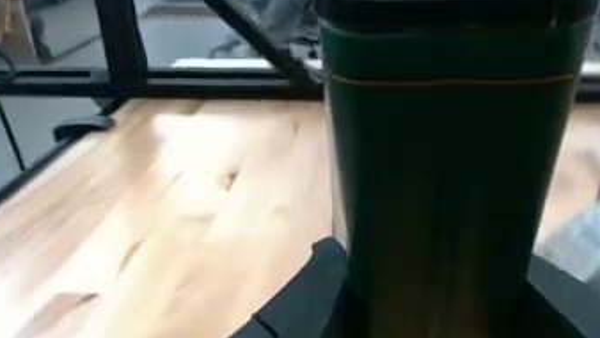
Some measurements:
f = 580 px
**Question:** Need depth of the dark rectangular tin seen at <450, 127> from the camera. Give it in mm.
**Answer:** 68 millimetres

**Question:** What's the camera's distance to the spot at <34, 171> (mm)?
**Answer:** 616 millimetres

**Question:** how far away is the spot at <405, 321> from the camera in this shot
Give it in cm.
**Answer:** 8.6 centimetres

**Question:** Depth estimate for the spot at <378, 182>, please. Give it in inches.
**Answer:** 2.9 inches

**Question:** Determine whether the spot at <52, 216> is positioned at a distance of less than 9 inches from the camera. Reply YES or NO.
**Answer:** NO

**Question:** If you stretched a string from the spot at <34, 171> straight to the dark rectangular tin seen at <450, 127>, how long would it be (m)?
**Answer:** 0.616 metres

